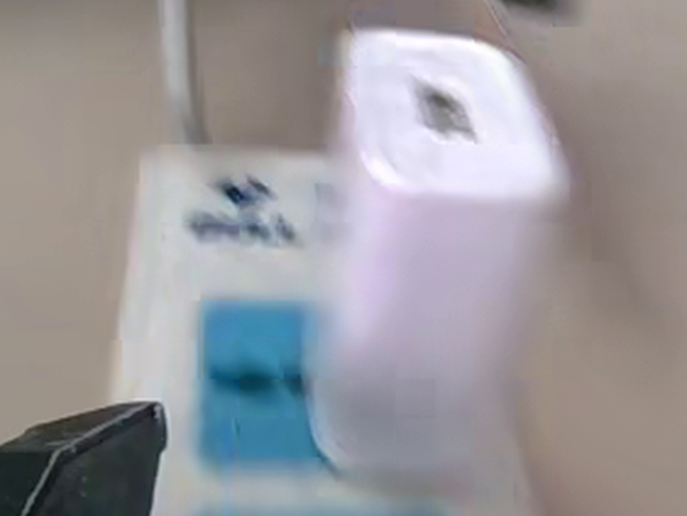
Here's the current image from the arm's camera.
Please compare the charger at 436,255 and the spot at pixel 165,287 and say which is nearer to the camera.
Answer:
charger at 436,255
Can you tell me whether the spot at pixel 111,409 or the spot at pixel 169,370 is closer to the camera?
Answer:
spot at pixel 111,409
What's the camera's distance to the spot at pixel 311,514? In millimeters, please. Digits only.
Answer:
116
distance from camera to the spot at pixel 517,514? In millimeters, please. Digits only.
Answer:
118
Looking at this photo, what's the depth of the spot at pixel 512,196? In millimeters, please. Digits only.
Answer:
104
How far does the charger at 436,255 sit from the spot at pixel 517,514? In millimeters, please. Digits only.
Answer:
36
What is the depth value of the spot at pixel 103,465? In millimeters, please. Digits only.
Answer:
84
